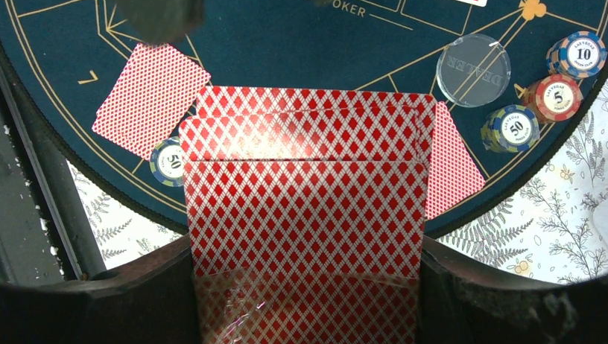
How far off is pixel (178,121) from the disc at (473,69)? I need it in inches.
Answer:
10.4 inches.
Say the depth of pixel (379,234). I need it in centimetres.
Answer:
8.5 centimetres.
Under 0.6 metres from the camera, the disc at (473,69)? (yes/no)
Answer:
Yes.
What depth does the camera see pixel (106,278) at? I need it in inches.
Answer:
2.8 inches.
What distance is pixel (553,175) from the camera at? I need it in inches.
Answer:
11.6 inches.
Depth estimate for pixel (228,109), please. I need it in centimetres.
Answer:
8.6 centimetres.
